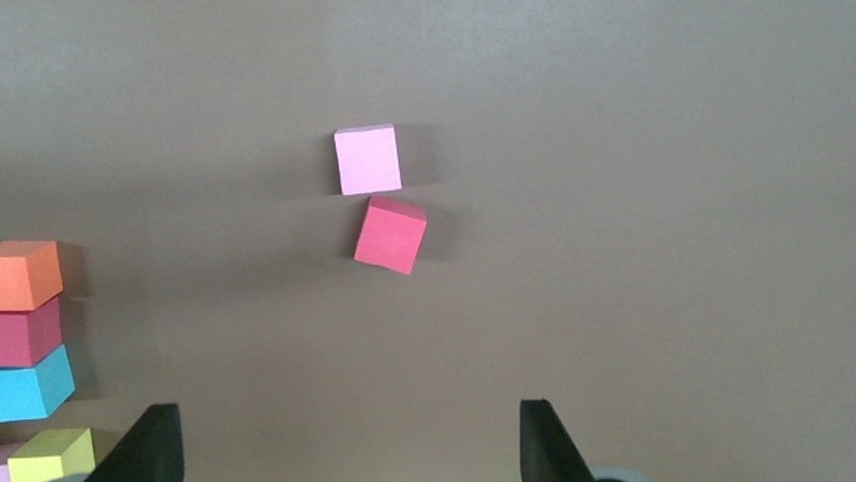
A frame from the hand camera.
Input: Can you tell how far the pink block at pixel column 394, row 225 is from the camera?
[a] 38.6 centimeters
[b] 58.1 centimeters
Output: b
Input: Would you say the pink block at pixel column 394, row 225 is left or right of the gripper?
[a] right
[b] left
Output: a
